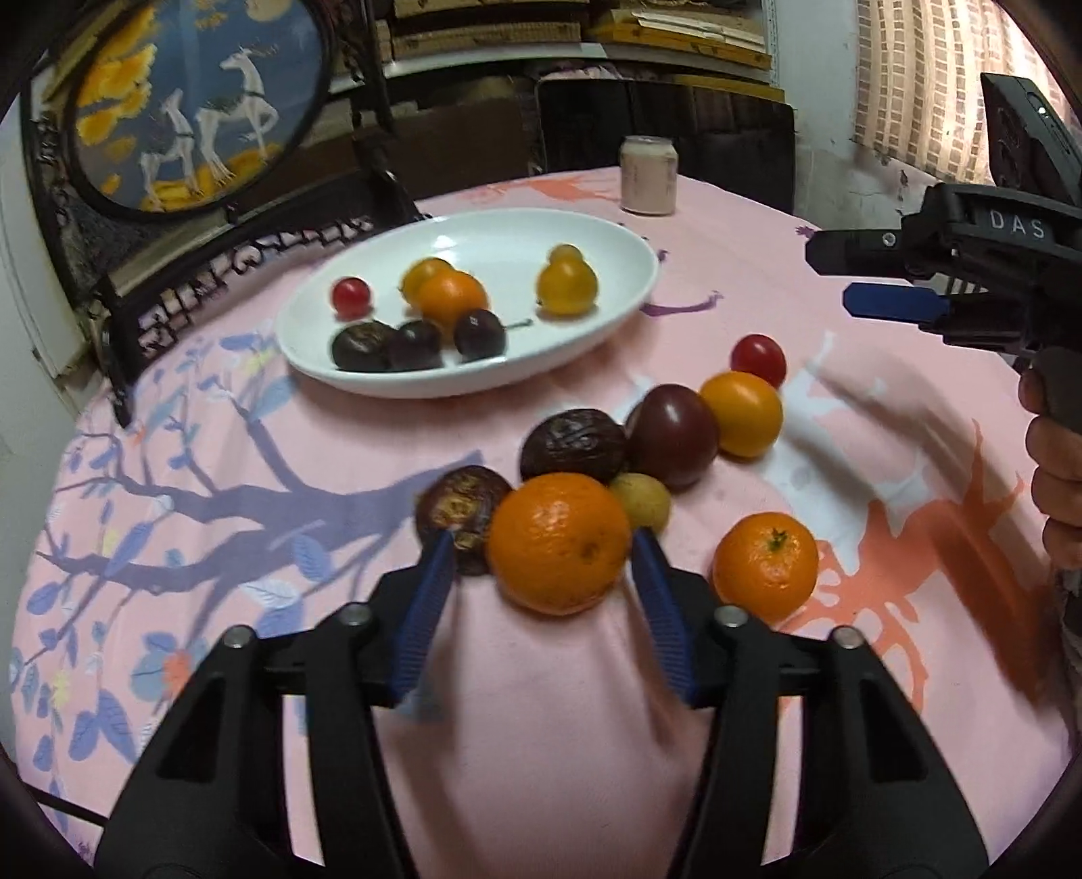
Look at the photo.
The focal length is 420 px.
Query: If the red tomato @ (757,355) is ranked as more distant from the camera than the orange @ (561,532), is that ranking correct or wrong? Return JSON.
Result: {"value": "correct"}
Query: If a tool sweeps the orange @ (561,532) rightward in the camera image, does the orange @ (561,532) get closer to the red tomato @ (757,355)? Return JSON.
Result: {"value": "yes"}
Query: From the camera's viewpoint, would 'go left of the red tomato @ (757,355)' be a good hint for finding the orange @ (561,532)? Return JSON.
Result: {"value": "yes"}
